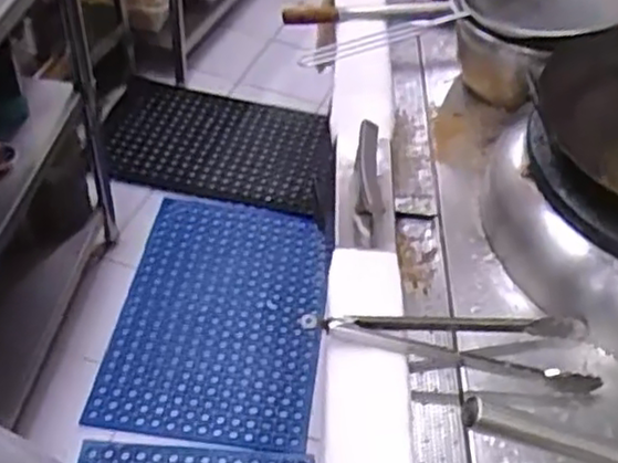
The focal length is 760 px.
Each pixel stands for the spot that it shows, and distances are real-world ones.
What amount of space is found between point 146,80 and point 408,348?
7.287 feet

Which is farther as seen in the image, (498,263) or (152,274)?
(152,274)

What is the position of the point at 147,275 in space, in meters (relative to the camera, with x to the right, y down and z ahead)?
(-0.445, 0.125, 2.109)

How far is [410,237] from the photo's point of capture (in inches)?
42.56

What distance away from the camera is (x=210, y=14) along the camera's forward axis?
2783mm

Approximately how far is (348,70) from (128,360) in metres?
0.978

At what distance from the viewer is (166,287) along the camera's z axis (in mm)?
2081

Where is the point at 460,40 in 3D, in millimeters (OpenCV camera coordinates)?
(276, -345, 1384)

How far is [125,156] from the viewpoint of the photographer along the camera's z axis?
2563 mm

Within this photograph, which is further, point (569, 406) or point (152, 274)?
point (152, 274)

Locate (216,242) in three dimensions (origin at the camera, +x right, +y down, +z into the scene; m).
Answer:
(-0.268, 0.035, 2.215)

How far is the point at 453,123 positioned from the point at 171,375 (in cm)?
95.1

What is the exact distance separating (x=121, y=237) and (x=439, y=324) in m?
1.487

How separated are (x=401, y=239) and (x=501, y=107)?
0.343 m

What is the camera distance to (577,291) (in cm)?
101.1

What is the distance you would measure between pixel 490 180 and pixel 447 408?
0.402 meters

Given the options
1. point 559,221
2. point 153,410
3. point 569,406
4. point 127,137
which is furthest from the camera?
point 127,137

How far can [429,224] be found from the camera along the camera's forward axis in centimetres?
110.1

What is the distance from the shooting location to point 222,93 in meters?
2.821

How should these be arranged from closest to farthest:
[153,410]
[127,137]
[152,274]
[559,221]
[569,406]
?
1. [569,406]
2. [559,221]
3. [153,410]
4. [152,274]
5. [127,137]

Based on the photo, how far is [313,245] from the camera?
216.0cm

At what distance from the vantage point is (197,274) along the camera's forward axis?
2.134 meters
